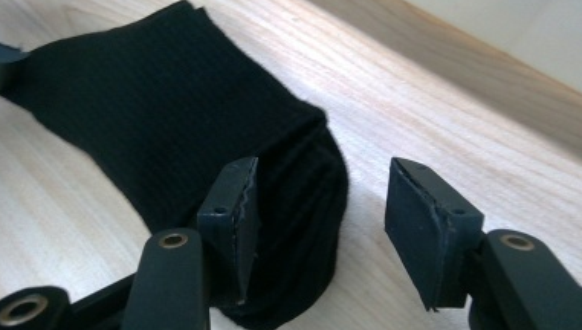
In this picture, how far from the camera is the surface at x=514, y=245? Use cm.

Its depth is about 6.5 centimetres.

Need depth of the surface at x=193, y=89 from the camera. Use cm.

Maybe 13.6 centimetres.

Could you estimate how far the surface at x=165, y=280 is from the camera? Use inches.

2.3 inches, roughly.

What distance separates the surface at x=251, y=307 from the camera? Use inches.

Roughly 4.0 inches.

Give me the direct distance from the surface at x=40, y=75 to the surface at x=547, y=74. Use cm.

roughly 21.1 centimetres

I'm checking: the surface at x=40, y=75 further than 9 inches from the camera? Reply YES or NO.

NO

